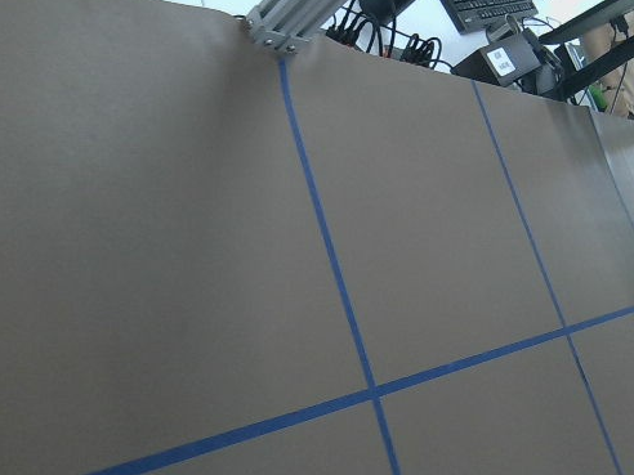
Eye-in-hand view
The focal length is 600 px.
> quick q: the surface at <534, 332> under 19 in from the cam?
no
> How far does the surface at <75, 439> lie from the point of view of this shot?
From the viewpoint of this photo, the surface at <75, 439> is 14.9 in away.
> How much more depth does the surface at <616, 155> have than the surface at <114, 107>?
From the viewpoint, the surface at <616, 155> is farther than the surface at <114, 107> by approximately 31.0 in.
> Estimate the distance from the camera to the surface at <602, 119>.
The distance from the camera to the surface at <602, 119> comes out to 51.1 in.
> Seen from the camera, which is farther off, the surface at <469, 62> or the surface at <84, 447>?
Of the surface at <469, 62> and the surface at <84, 447>, the one with the larger depth is the surface at <469, 62>.
